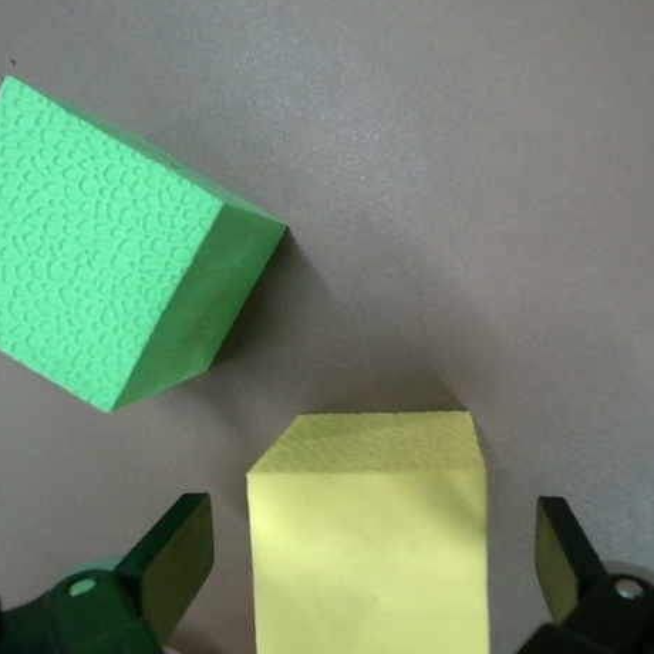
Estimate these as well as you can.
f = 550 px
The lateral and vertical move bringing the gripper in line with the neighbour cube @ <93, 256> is 6.6 centimeters left and 8.0 centimeters up.
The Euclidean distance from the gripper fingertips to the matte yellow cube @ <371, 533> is 2.8 centimeters.
